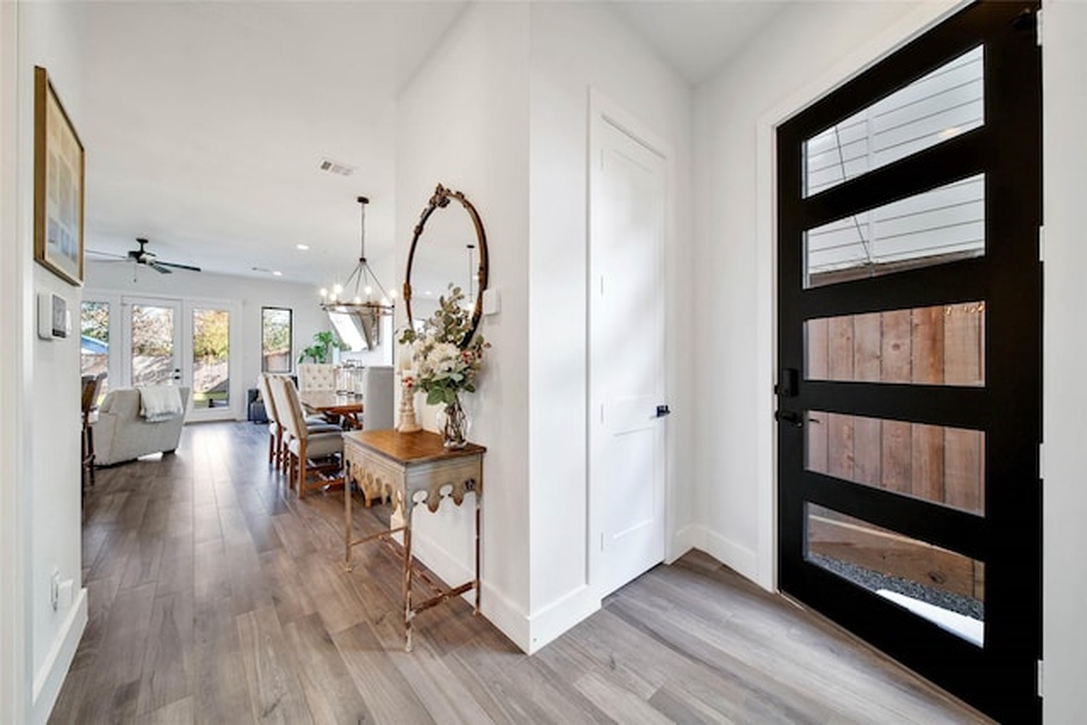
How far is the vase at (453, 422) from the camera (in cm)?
185.2
